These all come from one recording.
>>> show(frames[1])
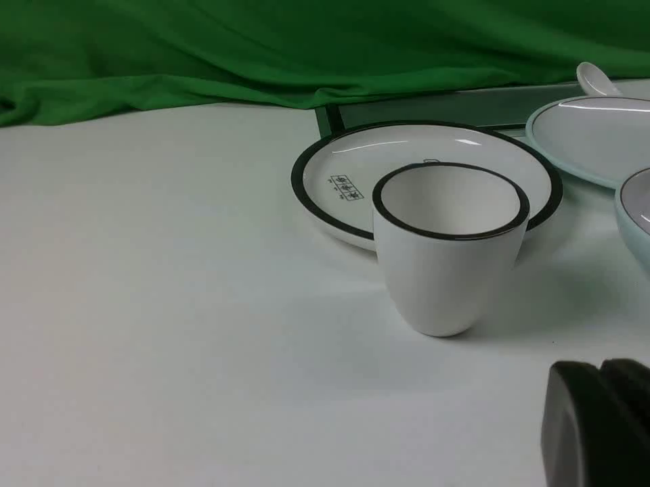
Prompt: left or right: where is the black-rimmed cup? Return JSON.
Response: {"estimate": "right"}

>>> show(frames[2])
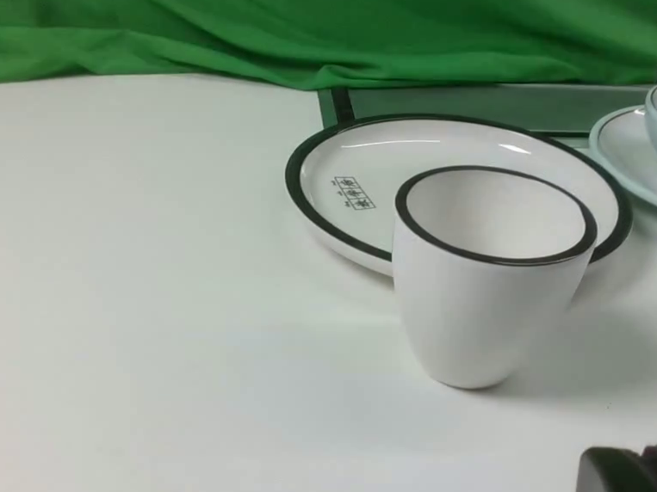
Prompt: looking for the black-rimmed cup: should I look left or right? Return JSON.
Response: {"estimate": "right"}

